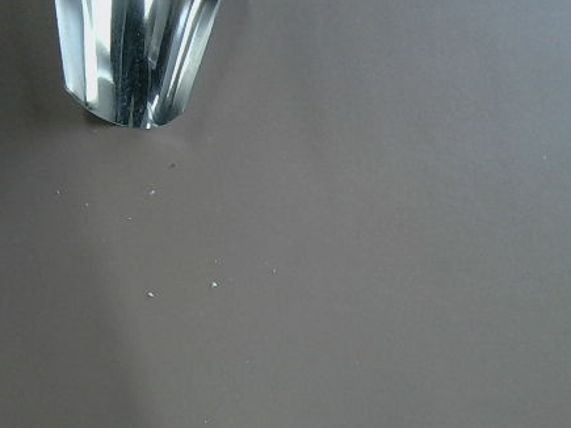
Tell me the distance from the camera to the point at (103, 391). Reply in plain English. About 36.8 centimetres from the camera.
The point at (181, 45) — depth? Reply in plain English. Around 34.4 centimetres.
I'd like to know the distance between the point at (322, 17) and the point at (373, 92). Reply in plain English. I'd say 5.4 centimetres.
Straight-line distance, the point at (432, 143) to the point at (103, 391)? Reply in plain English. That's roughly 25.5 centimetres.
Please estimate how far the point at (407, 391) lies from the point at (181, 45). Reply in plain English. It comes to 25.1 centimetres.
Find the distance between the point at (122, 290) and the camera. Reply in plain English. Estimated at 36.7 centimetres.
